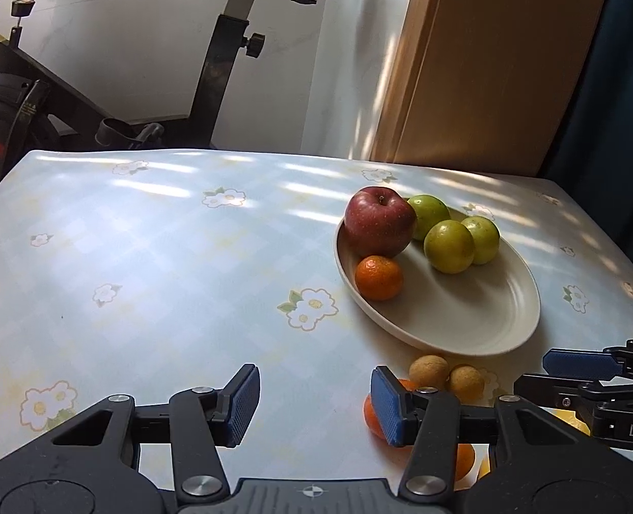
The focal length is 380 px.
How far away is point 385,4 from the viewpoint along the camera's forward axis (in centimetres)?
53.7

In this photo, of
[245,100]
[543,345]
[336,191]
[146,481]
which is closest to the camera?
[146,481]

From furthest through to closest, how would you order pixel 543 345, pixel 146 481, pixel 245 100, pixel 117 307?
pixel 245 100, pixel 543 345, pixel 117 307, pixel 146 481

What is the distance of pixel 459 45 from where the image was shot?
1.439ft

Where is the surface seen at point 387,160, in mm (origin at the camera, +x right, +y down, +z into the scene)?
(108, -149, 567)

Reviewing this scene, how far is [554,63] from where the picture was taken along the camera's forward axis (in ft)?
1.523

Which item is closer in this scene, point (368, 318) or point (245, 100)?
point (368, 318)

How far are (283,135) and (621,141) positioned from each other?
35.95 inches

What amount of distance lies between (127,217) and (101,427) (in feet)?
0.997

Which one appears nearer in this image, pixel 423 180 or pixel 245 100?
pixel 423 180

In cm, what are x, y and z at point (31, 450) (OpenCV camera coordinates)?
(-6.1, 4.0, 5.6)

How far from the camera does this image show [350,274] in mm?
298

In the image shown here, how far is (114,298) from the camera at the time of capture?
0.265 m

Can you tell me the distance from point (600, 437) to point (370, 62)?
66.3 centimetres

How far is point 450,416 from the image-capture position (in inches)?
3.41

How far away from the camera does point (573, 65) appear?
1.531 ft

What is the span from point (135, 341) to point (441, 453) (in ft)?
0.757

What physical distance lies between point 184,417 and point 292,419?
0.489 ft

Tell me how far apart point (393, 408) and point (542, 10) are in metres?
0.595

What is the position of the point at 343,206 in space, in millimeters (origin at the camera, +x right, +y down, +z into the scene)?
(29, -54, 407)

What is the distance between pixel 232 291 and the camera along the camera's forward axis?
291 mm

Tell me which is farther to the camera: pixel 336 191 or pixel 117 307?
pixel 336 191

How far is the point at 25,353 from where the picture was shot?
0.686ft
